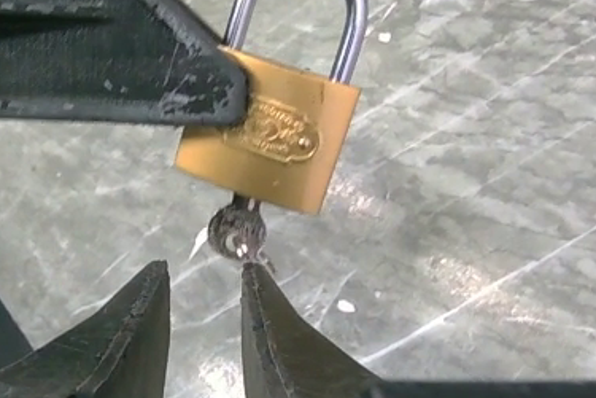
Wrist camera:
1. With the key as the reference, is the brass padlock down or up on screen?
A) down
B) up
B)
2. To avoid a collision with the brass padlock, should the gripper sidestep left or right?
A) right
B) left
B)
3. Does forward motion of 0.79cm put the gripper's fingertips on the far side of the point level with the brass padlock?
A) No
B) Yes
A)
